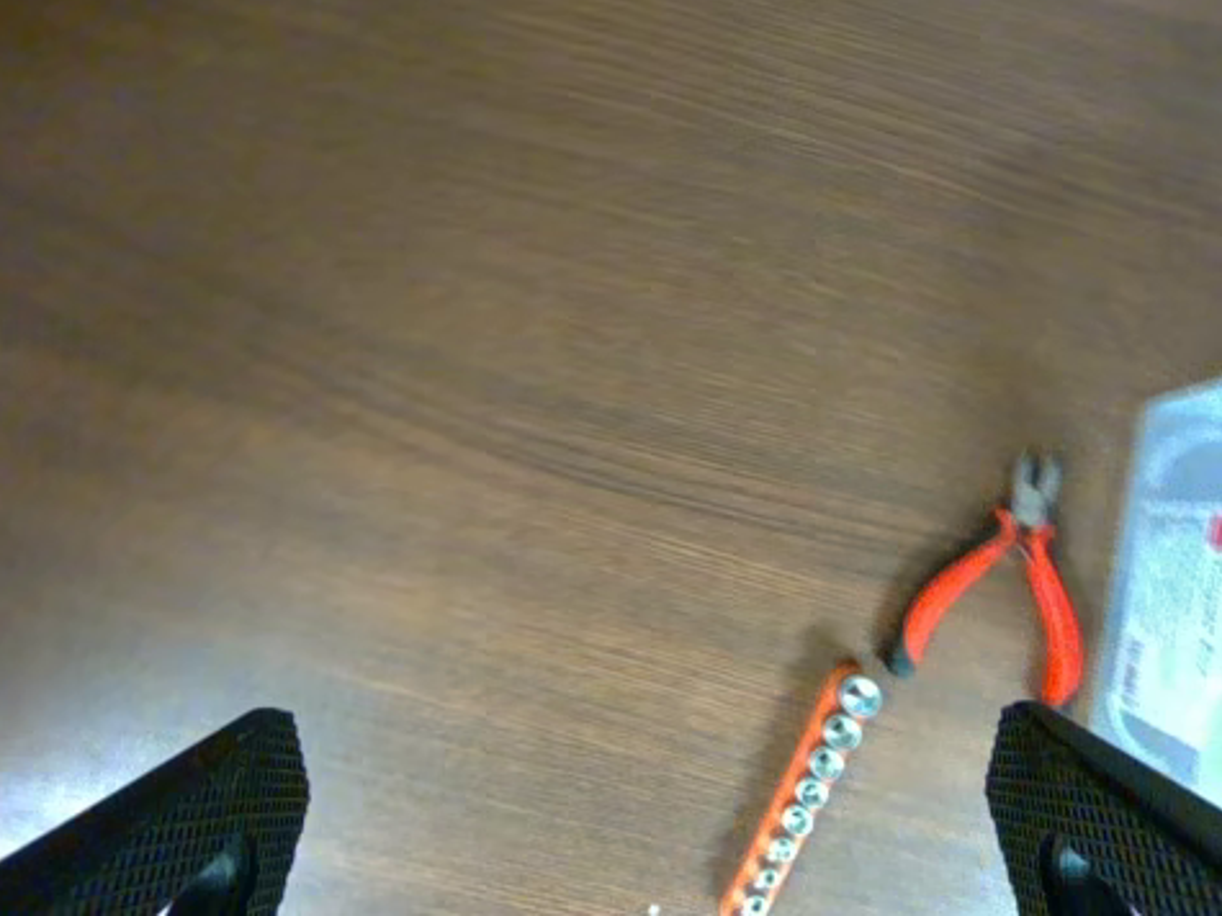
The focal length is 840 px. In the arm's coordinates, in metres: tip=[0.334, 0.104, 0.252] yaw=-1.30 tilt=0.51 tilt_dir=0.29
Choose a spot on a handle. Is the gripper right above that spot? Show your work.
Handle: at (940, 593)
Going straight down, the gripper lands at: (660, 568)
Gap right in the picture: about 0.117 m
Gap up in the picture: about -0.009 m
Picture right, in the arm's axes = (cos(yaw), sin(yaw)) = (cos(-1.30), sin(-1.30)) = (0.267, -0.964)
Picture up, in the arm's axes = (-sin(yaw), cos(yaw)) = (0.964, 0.267)
Move = gap right * picture right + gap up * picture up = 0.117 * (0.267, -0.964) + (-0.009) * (0.964, 0.267) = (0.023, -0.115) m
Target = tip + move = (0.334, 0.104) + (0.023, -0.115) = (0.357, -0.011) m
Distance to move = sqrt(0.023^2 + (-0.115)^2) = 0.117 m
Lined up (within 0.02 m)? 0.117 >= 0.02, so no
